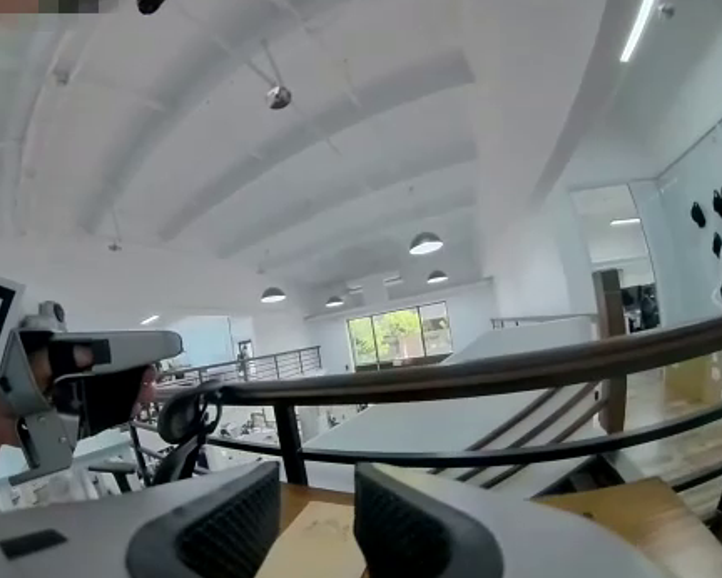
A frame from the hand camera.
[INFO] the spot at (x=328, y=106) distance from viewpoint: 2.70 m
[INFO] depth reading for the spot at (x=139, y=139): 2.02 m
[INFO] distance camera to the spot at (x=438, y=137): 3.53 m
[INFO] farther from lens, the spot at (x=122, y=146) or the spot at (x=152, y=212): the spot at (x=152, y=212)
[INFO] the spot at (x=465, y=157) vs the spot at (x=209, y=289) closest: the spot at (x=465, y=157)
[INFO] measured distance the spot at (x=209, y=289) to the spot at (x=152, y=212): 2.06 m
